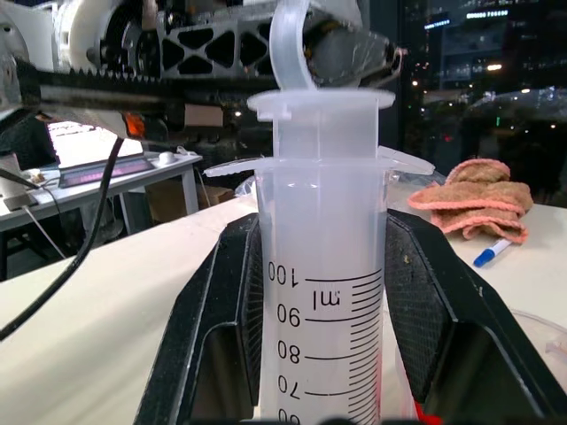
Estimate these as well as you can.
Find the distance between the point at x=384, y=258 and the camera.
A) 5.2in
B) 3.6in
B) 3.6in
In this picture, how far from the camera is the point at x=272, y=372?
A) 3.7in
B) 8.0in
A) 3.7in
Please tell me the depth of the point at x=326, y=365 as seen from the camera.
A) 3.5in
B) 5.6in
A) 3.5in
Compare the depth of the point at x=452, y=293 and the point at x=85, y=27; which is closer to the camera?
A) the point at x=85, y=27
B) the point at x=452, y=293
B) the point at x=452, y=293
